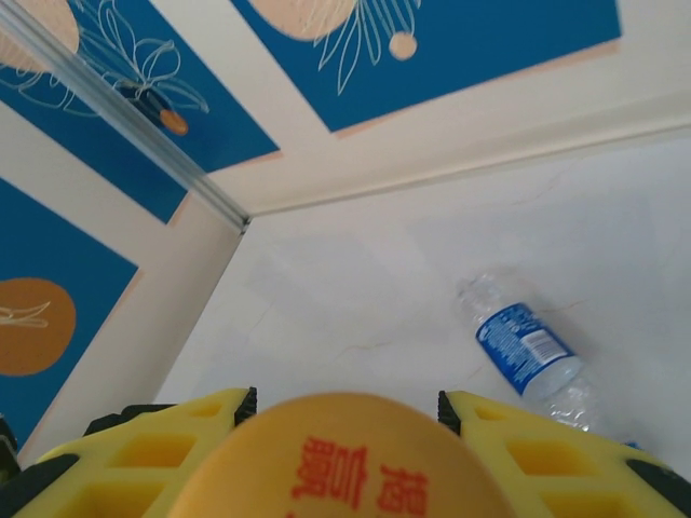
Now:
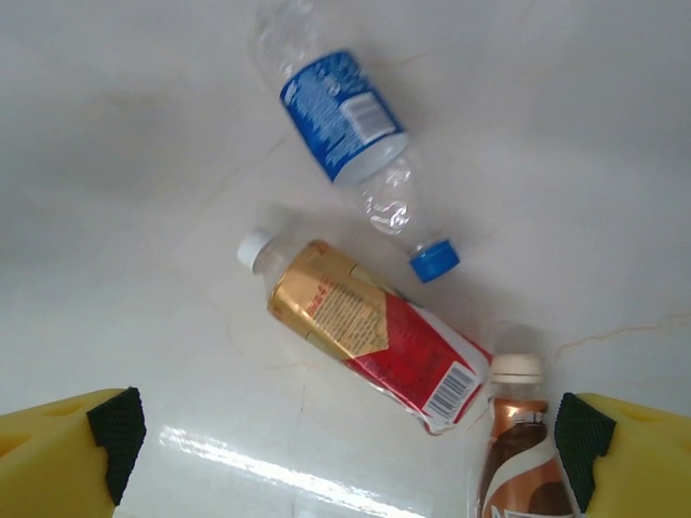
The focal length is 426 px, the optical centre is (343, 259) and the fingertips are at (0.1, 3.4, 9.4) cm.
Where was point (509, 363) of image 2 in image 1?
out of view
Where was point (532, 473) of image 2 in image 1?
out of view
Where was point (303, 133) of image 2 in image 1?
[495, 360]
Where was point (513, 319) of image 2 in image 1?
out of view
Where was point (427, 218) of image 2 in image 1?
[612, 427]
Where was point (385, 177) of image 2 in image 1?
[568, 393]
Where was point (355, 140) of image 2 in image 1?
[535, 363]
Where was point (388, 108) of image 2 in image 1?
[558, 339]
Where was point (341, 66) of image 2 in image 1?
[518, 313]
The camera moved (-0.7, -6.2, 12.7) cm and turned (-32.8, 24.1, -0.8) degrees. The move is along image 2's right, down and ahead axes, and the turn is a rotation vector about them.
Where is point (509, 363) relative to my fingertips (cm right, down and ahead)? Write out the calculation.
In image 1: out of view, so can't triangulate
Depth by eye ≈ 27.6 cm
Right of the camera = (x - centre x) × depth / focal length = (509 - 343) × 27.6 / 426 = 10.8 cm
Down from the camera = (y - centre y) × depth / focal length = (363 - 259) × 27.6 / 426 = 6.7 cm
Offset = (right, down, depth) - fingertips = (10.8, 6.7, 27.6) - (0.1, 3.4, 9.4) = (10.7, 3.3, 18.2) cm
If I closed now, would that point be between the fingertips? no
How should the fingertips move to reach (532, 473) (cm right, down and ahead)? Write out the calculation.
In image 1: out of view, so can't triangulate
Depth by eye ≈ 24.5 cm
Right of the camera ≈ 11.0 cm
Down from the camera ≈ 12.5 cm
Offset = (right, down, depth) - fingertips = (11.0, 12.5, 24.5) - (0.1, 3.4, 9.4) = (10.9, 9.1, 15.1) cm
If I closed now, would that point be between the fingertips? no
